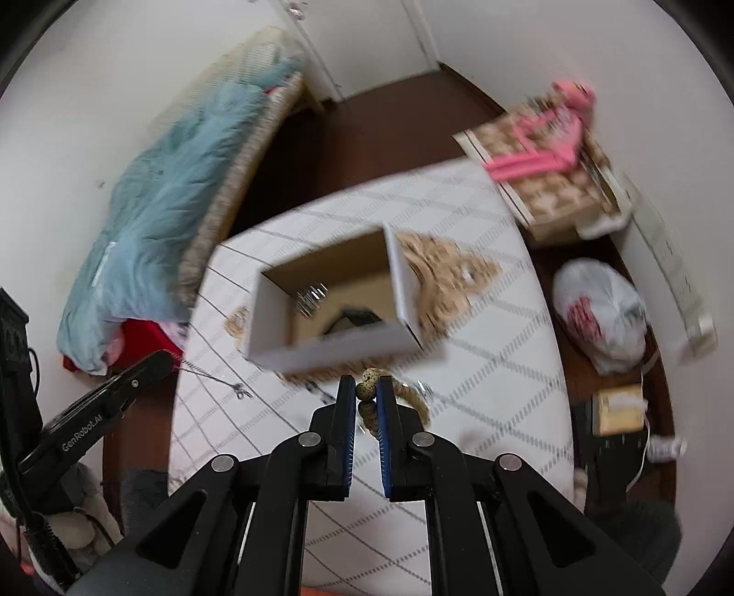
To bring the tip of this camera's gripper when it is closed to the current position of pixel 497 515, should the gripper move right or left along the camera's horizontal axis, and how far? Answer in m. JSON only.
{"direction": "right", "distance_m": 0.033}

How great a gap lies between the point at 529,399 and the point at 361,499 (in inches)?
7.44

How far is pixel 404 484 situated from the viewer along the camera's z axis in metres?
0.066

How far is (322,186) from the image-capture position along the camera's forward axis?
1285mm

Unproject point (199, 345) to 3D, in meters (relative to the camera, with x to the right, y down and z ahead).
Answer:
(-0.295, 0.061, 0.440)

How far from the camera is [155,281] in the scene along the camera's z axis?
0.499 metres

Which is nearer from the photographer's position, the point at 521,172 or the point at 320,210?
the point at 320,210

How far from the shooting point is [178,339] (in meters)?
0.591

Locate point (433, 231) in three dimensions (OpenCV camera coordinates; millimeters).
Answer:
(88, -104, 349)

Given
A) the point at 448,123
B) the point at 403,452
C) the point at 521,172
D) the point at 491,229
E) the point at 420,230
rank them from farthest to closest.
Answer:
1. the point at 448,123
2. the point at 521,172
3. the point at 420,230
4. the point at 491,229
5. the point at 403,452

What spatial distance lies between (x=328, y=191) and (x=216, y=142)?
1.974 feet

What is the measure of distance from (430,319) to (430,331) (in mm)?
13

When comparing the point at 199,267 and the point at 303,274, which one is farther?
the point at 199,267

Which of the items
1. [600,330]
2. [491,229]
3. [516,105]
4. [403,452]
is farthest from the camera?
[516,105]

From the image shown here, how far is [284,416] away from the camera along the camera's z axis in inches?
12.37

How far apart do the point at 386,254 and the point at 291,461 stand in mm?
286

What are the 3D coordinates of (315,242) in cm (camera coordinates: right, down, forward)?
(-7.7, -10.8, 43.0)

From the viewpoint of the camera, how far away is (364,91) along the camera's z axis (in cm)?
183.4

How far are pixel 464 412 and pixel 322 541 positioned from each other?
20.6 cm

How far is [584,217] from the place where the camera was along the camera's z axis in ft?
1.611

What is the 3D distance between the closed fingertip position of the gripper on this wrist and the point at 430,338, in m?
0.174

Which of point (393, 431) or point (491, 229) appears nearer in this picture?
point (393, 431)

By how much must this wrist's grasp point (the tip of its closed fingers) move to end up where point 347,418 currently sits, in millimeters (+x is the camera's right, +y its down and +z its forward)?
(-7, 0, -39)

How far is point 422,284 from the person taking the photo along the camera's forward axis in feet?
1.053

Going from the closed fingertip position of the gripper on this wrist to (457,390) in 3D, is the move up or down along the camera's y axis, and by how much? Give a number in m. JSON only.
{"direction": "down", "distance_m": 0.039}

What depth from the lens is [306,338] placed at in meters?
0.352

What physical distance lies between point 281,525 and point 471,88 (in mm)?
1973
